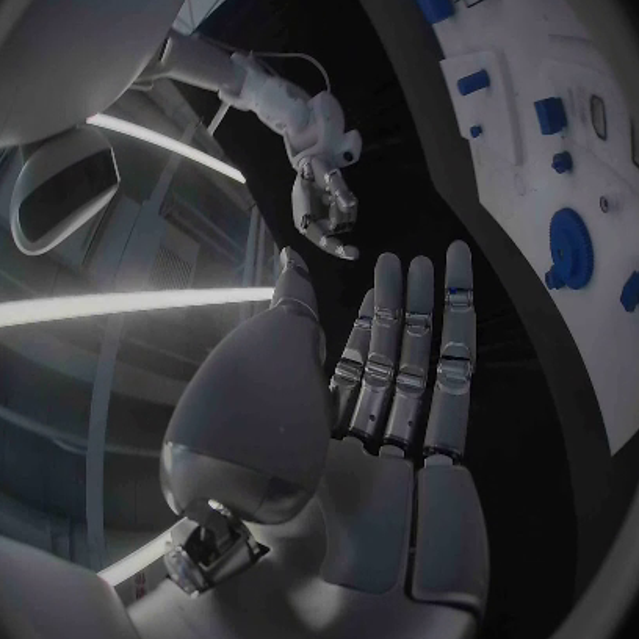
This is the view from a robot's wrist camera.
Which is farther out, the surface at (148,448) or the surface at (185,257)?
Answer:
the surface at (185,257)
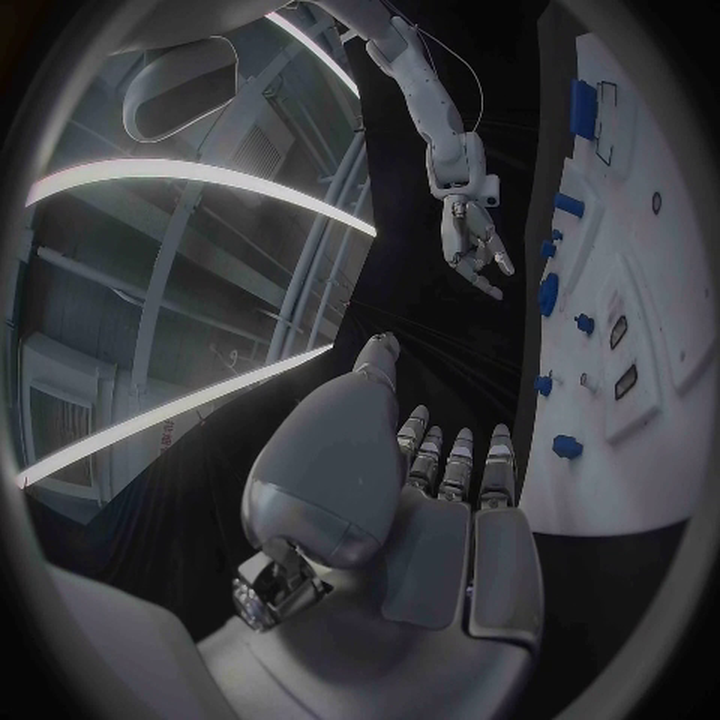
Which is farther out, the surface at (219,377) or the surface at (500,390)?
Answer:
the surface at (219,377)
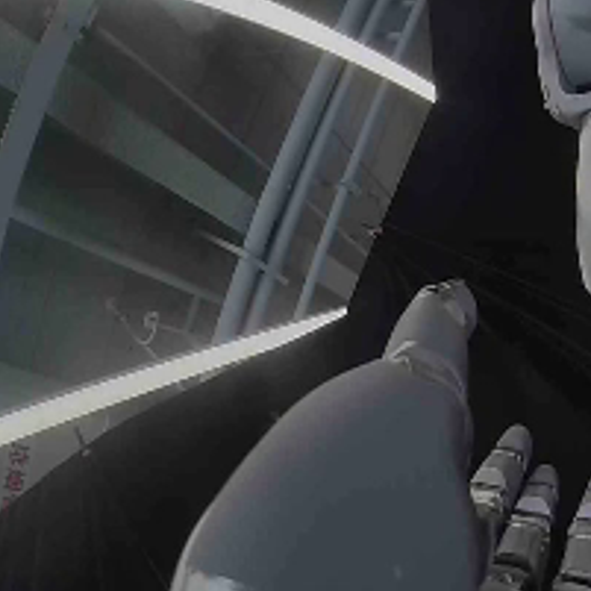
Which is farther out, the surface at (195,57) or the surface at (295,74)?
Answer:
the surface at (295,74)
